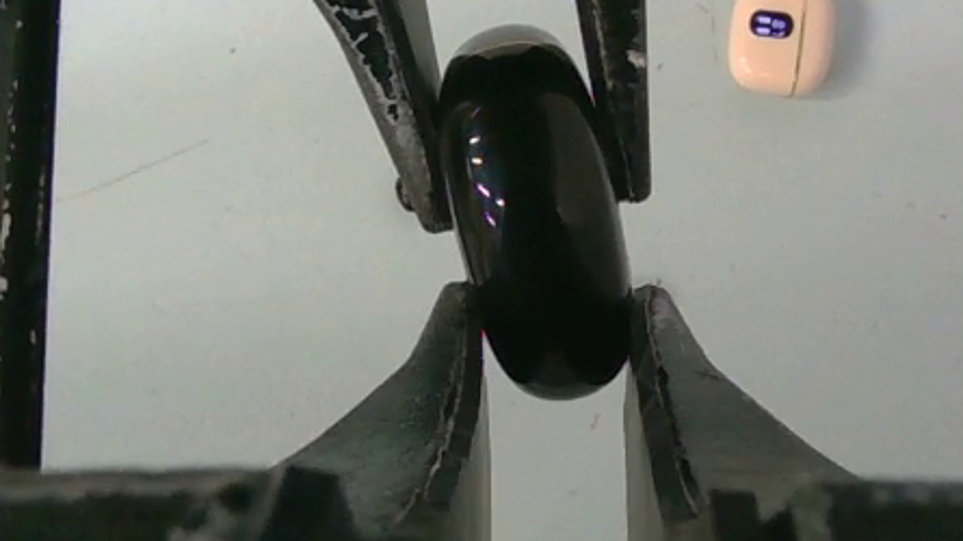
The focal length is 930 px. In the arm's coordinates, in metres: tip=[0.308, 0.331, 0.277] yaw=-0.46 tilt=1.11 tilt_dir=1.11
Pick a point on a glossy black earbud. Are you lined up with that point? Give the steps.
Glossy black earbud: at (533, 204)
Where the gripper would land if it went straight down: (567, 305)
Offset right in the image: about -0.004 m
Offset up in the image: about 0.010 m
Image right, in the arm's axes = (cos(yaw), sin(yaw)) = (cos(-0.46), sin(-0.46)) = (0.896, -0.444)
Image up, in the arm's axes = (-sin(yaw), cos(yaw)) = (0.444, 0.896)
Move = offset right * image right + offset up * image up = -0.004 * (0.896, -0.444) + 0.010 * (0.444, 0.896) = (0.001, 0.011) m
New position = tip + move = (0.308, 0.331) + (0.001, 0.011) = (0.309, 0.342) m
Distance to move = sqrt(0.001^2 + 0.011^2) = 0.011 m
Lined up (within 0.02 m)? 0.011 < 0.02, so yes
